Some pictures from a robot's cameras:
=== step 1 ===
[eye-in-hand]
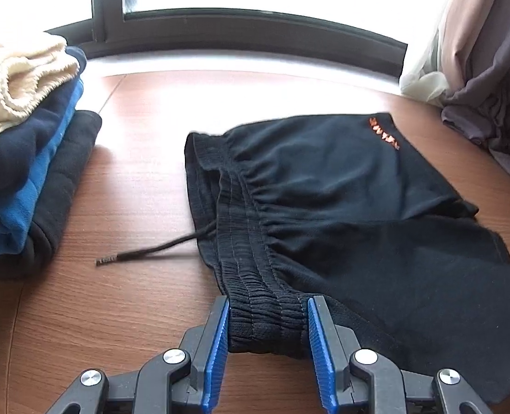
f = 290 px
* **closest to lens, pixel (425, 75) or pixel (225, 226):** Pixel (225, 226).
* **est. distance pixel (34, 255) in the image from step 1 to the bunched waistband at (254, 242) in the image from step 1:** 6.7 inches.
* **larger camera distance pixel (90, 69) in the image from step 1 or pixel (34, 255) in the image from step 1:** Pixel (90, 69) in the image from step 1.
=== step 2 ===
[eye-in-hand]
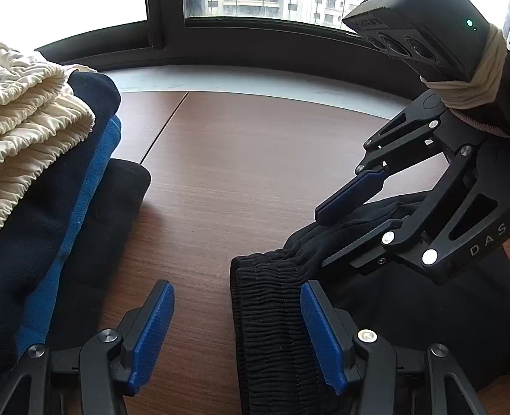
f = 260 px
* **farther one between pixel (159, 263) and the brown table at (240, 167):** The brown table at (240, 167).
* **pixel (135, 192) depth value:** 7.1 inches.
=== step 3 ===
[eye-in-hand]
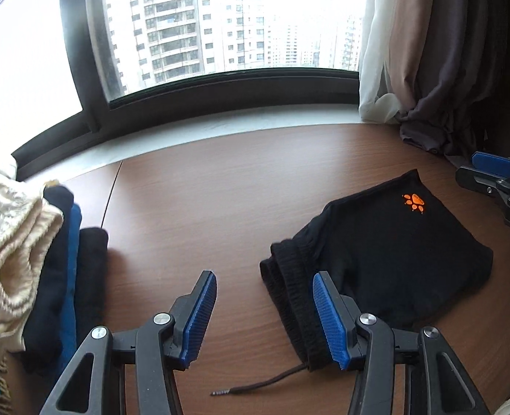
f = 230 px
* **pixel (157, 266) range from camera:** 8.9 inches.
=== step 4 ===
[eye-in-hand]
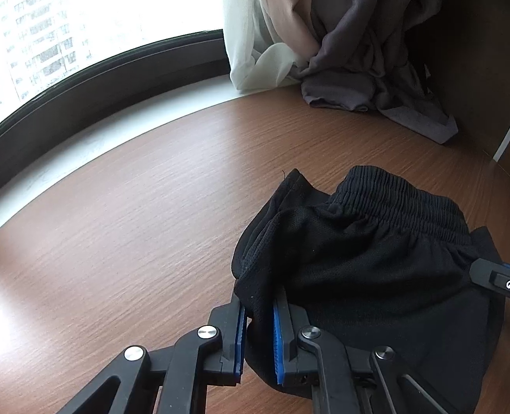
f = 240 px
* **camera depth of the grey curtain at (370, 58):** 11.4 inches.
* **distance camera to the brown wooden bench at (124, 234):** 7.6 inches.
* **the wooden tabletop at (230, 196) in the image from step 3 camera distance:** 11.7 inches.
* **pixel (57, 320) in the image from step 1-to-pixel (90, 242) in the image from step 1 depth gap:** 1.9 inches.
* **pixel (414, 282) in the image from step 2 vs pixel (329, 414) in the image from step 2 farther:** Pixel (414, 282) in the image from step 2.
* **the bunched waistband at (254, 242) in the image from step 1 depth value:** 7.9 inches.
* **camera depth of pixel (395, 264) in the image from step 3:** 8.7 inches.
